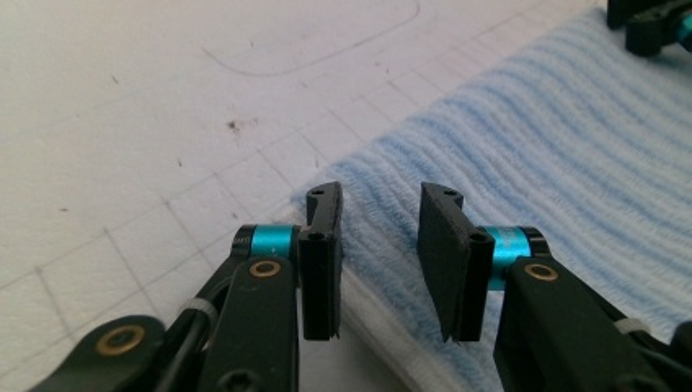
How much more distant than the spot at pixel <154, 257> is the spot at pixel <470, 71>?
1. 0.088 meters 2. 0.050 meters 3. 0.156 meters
1. 0.088 meters

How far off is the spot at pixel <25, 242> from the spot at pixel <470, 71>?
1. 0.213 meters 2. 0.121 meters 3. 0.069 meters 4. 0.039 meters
1. 0.213 meters

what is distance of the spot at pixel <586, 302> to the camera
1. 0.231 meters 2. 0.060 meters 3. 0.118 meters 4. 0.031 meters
2. 0.060 meters

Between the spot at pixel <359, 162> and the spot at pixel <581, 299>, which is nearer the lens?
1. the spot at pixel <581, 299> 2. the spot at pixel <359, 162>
1. the spot at pixel <581, 299>

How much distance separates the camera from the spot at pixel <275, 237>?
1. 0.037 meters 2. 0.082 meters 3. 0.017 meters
2. 0.082 meters

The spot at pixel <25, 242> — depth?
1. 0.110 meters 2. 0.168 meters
1. 0.110 meters

